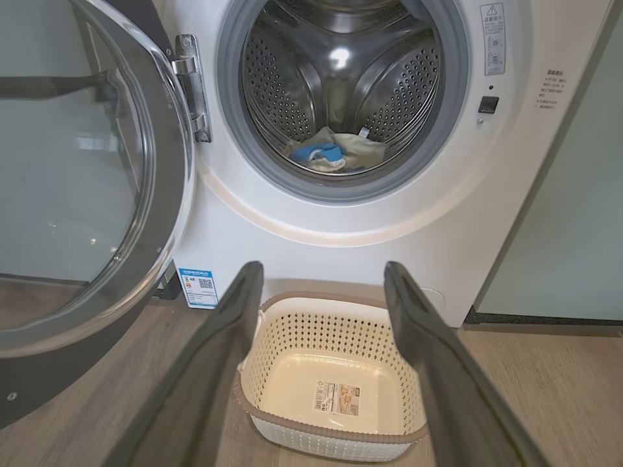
**Question:** Depth to pixel [381, 383], please.
Options: 39.4 cm | 88.0 cm | 58.9 cm
**Answer:** 58.9 cm

**Question:** Find the distance between pixel [540, 150] and pixel [327, 353].
Options: 83.5 cm | 49.5 cm
**Answer:** 49.5 cm

**Question:** How much distance separates the camera from pixel [327, 353]?
Options: 42.5 cm | 62.8 cm
**Answer:** 62.8 cm

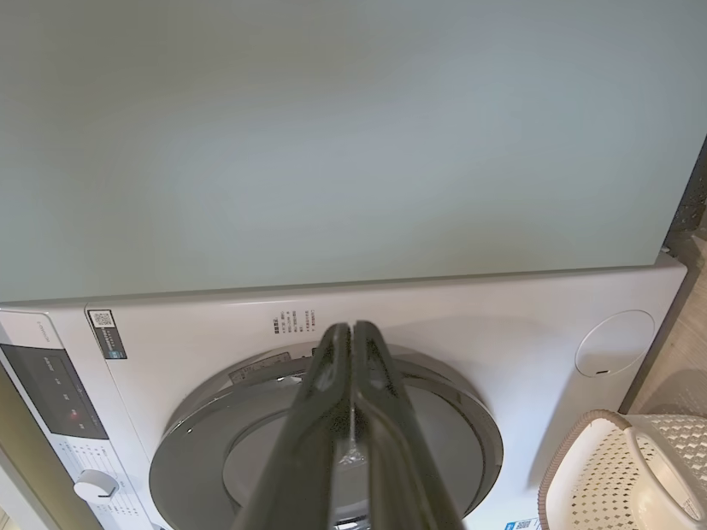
**Question:** Depth to pixel [54, 309], please.
Options: 20.8 cm | 5.4 cm | 40.9 cm | 10.6 cm
**Answer:** 40.9 cm

**Question:** Find the distance between pixel [676, 242] and pixel [54, 309].
Options: 135.0 cm | 69.7 cm
**Answer:** 69.7 cm

**Question:** How much distance separates the camera from pixel [32, 139]?
Options: 33.0 cm | 49.7 cm
**Answer:** 33.0 cm

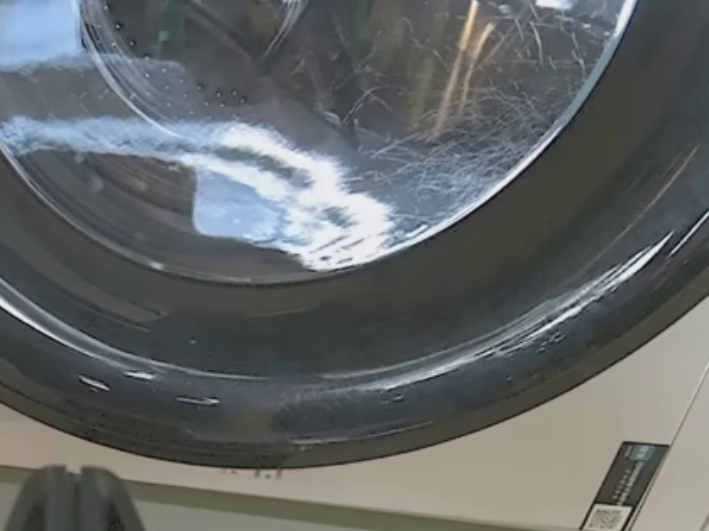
**Question:** Depth to pixel [335, 308], please.
Options: 43.8 cm | 72.3 cm | 16.1 cm | 26.5 cm
**Answer:** 43.8 cm

**Question:** Find the distance between pixel [594, 511] and pixel [327, 278].
Options: 32.3 cm | 21.3 cm | 48.9 cm | 74.2 cm
**Answer:** 21.3 cm

**Question:** How much distance separates the camera from pixel [34, 48]?
Options: 25.4 cm | 39.5 cm
**Answer:** 39.5 cm

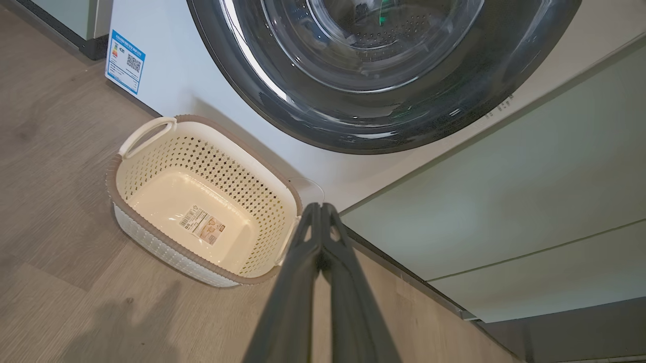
**Question:** Depth to pixel [297, 97], please.
Options: 40.6 cm | 19.2 cm
**Answer:** 40.6 cm

**Question:** Find the distance between pixel [168, 19] and pixel [452, 131].
Options: 47.2 cm | 97.4 cm
**Answer:** 47.2 cm

**Question:** How much distance separates the camera from pixel [58, 193]?
Options: 38.1 cm | 22.4 cm | 13.2 cm | 7.8 cm
**Answer:** 38.1 cm

